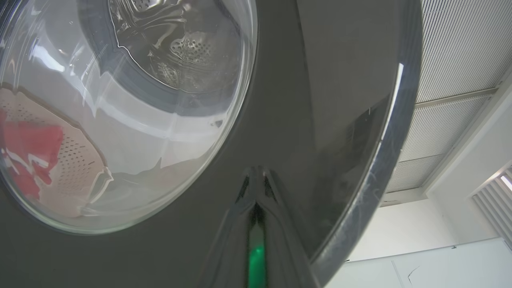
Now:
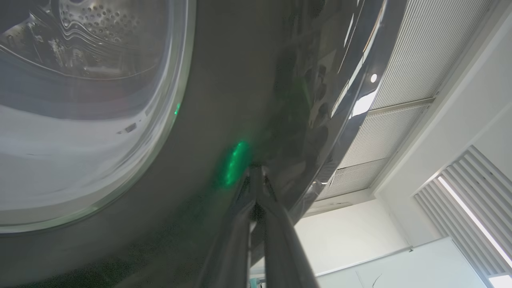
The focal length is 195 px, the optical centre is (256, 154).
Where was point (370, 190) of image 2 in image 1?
[422, 189]
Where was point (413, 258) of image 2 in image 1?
[455, 254]
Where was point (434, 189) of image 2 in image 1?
[496, 189]
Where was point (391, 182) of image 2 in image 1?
[446, 181]
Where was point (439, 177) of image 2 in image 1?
[502, 176]
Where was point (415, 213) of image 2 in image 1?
[472, 214]
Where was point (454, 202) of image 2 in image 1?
out of view
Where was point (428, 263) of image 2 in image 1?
[472, 262]
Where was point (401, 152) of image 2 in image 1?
[458, 148]
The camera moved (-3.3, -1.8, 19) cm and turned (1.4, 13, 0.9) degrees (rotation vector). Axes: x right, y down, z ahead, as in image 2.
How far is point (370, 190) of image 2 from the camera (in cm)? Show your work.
Match in image 1: (422, 189)
Lens distortion: too large to triangulate
Estimated depth ≈ 285.6 cm
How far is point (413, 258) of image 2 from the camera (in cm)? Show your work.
Match in image 1: (455, 254)
Lens distortion: too large to triangulate
Estimated depth ≈ 122.8 cm
